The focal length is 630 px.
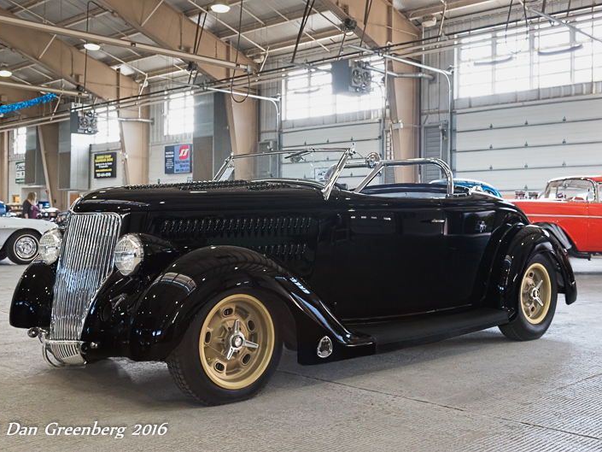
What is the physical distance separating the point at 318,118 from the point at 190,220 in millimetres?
20240

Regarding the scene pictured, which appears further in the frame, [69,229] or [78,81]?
[78,81]

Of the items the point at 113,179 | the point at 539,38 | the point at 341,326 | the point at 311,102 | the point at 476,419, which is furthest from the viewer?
the point at 113,179

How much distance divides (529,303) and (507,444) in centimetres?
248

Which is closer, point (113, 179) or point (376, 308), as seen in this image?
point (376, 308)

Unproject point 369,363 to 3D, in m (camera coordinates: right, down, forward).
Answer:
(0.43, 0.86, 3.97)

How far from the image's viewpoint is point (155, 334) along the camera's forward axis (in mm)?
2852

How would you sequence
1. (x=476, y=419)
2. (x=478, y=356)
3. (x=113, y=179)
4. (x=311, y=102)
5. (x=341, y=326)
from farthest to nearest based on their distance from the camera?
(x=113, y=179), (x=311, y=102), (x=478, y=356), (x=341, y=326), (x=476, y=419)

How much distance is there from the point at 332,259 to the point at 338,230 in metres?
0.18

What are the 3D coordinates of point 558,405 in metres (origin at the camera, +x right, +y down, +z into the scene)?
(1.23, 0.86, 3.01)

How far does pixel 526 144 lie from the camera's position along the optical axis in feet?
60.1

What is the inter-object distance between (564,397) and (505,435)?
2.40ft

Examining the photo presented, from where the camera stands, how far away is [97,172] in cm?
3200

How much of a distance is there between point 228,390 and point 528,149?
16993 mm

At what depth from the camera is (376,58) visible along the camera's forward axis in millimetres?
21238

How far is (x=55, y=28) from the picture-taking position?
1544 centimetres

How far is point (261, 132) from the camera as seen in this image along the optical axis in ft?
82.4

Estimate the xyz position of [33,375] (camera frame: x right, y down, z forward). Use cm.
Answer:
(-155, 87, 369)

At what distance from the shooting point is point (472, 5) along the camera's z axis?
1899 centimetres

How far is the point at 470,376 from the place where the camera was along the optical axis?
360cm

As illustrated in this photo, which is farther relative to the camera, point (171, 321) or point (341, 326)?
point (341, 326)

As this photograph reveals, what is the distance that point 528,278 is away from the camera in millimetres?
4739

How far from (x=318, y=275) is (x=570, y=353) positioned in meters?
1.86
